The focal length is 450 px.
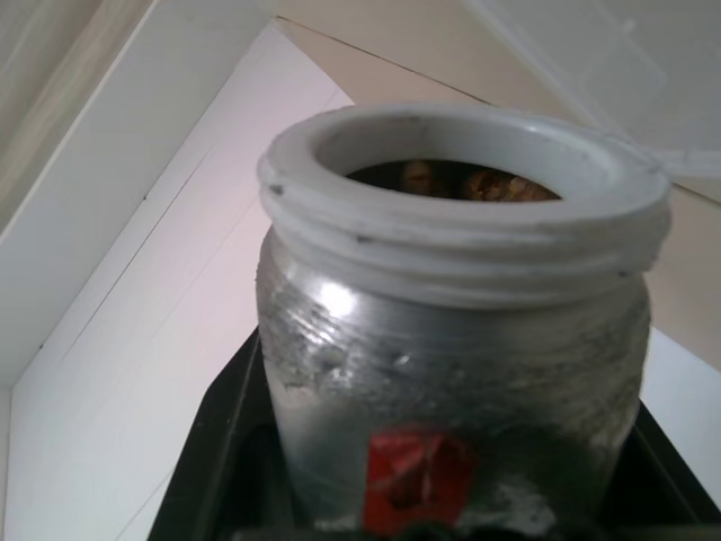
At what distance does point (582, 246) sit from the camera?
5.5cm

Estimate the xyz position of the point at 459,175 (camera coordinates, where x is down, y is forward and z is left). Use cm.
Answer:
(-1.5, 6.8, -1.5)

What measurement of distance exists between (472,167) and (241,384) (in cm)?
4.8

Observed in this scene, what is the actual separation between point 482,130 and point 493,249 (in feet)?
0.068

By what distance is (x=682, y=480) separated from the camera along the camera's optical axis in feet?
0.197

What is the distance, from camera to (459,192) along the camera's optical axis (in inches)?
2.72

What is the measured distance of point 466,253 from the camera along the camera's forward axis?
53 mm

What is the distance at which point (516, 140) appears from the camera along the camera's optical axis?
63 millimetres

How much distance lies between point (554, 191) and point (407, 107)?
24 millimetres

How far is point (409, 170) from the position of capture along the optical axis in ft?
0.220

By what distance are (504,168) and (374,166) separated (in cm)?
1.9

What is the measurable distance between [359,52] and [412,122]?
0.444 metres

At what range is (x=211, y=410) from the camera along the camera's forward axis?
0.063 meters

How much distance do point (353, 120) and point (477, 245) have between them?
0.025 m

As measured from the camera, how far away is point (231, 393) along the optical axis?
0.215 ft

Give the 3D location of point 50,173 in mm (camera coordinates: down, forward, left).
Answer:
(-212, 926, 660)

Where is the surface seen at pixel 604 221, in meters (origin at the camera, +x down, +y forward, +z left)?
(-0.006, 0.054, -0.030)

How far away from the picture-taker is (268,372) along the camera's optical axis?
0.197 feet
